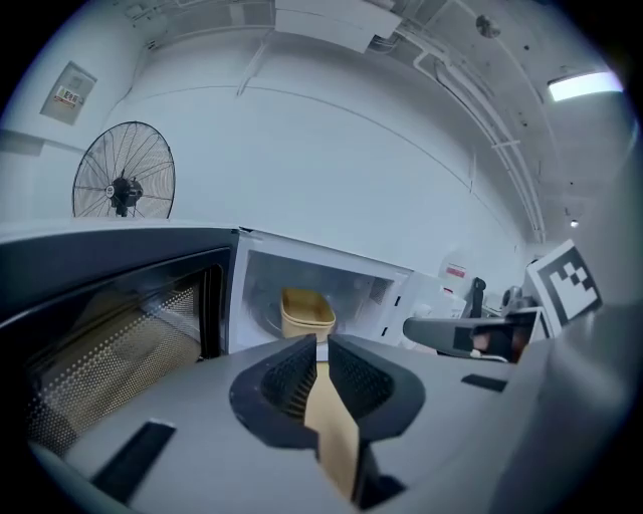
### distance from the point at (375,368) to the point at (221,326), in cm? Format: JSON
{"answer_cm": 23.6}

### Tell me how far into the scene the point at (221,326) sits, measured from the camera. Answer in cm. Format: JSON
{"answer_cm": 20.1}

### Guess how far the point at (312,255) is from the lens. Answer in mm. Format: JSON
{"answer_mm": 253}

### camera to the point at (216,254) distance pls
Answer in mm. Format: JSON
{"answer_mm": 150}

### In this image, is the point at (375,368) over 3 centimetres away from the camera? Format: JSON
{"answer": true}

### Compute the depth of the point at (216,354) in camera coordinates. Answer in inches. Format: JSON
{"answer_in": 7.6}

